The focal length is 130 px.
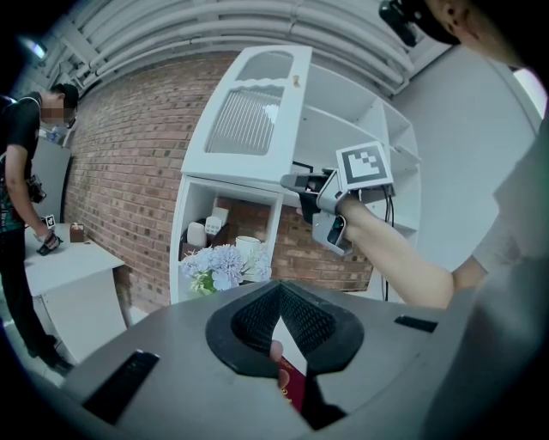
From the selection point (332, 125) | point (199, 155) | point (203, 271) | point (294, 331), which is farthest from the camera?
point (332, 125)

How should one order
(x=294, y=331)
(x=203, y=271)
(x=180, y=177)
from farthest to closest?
(x=180, y=177), (x=203, y=271), (x=294, y=331)

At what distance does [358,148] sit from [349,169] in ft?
0.117

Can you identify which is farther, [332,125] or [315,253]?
[315,253]

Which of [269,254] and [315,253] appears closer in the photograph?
[269,254]

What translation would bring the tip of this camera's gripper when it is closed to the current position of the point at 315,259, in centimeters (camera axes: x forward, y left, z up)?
(57.4, -20.5, -16.8)

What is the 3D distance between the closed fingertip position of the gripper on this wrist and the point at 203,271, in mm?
174

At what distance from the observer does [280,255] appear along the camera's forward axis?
65.8cm

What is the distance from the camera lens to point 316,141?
52.4 centimetres

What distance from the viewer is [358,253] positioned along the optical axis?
722 millimetres

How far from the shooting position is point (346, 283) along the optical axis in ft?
2.353

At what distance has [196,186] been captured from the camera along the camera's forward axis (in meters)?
0.352

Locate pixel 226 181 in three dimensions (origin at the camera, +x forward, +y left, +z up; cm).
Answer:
(32.8, 13.4, 10.0)

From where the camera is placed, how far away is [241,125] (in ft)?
1.043

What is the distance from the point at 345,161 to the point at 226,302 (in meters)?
0.200

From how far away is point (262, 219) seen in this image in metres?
0.643

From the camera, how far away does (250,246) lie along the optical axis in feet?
1.206

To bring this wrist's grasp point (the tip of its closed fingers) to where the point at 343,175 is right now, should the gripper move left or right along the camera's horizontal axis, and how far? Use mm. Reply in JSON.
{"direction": "right", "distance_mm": 80}

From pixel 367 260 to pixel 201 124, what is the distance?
42.62 inches

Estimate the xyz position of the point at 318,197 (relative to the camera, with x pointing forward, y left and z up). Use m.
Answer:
(0.172, -0.058, 0.030)

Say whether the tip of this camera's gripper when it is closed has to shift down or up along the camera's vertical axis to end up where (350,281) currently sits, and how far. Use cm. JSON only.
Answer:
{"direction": "down", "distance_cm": 34.7}

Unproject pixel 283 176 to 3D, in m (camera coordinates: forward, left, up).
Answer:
(0.250, -0.013, 0.085)

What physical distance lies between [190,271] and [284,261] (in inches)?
20.41

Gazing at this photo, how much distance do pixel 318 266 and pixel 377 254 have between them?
571 millimetres

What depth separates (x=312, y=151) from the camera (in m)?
0.591

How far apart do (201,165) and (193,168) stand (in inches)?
0.91
